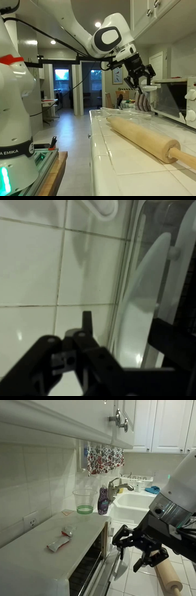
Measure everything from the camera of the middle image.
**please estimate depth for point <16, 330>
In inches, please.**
Somewhere near 11.1 in.

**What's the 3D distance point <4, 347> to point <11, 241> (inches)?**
It's about 5.8 in.

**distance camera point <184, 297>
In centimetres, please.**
36.5 cm.

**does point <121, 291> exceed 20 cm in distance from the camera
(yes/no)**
Yes.

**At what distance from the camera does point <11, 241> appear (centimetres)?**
It's about 24.7 cm away.

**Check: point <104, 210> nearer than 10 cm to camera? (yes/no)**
No.

